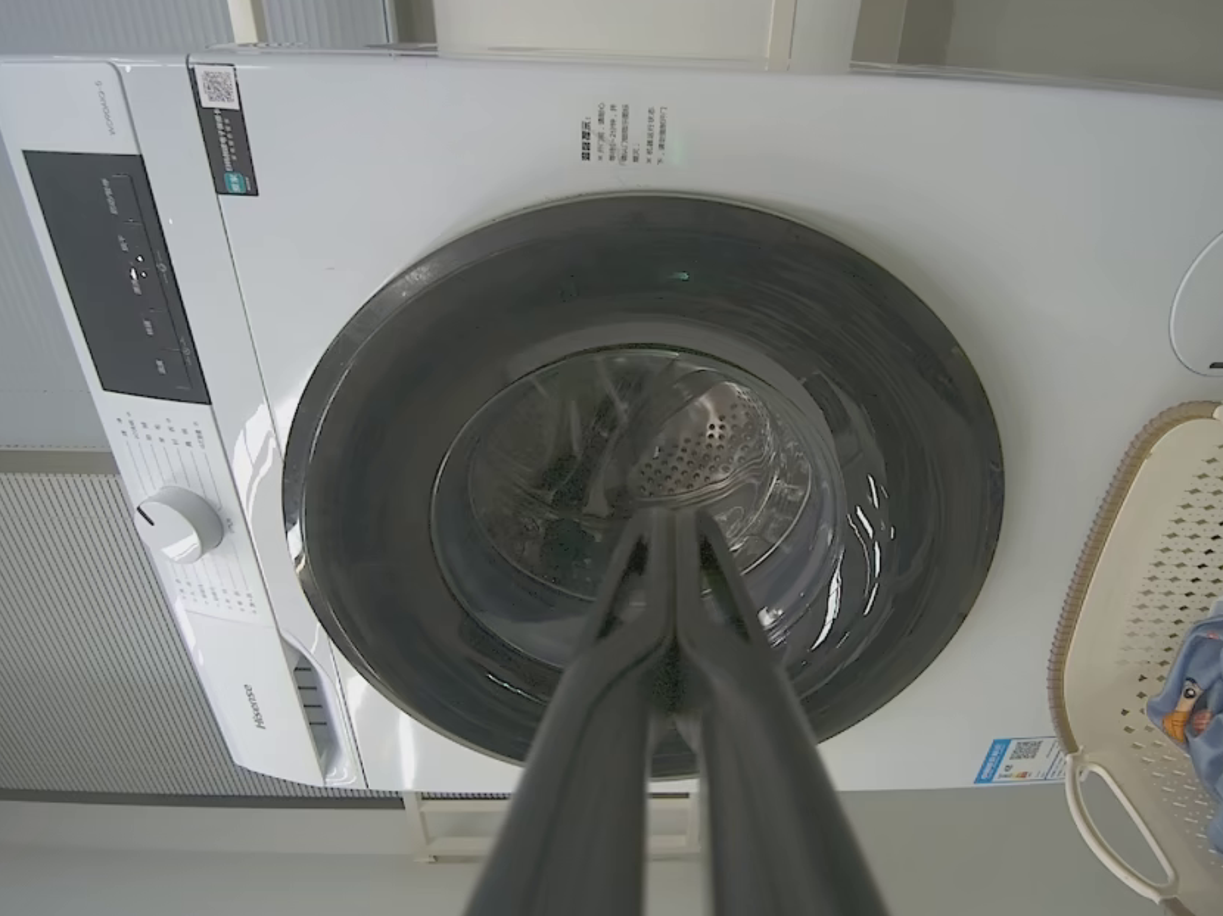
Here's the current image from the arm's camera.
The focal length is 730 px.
Ignore everything else; how wide is the white rotary knob (cm)?

Around 5.0 centimetres across.

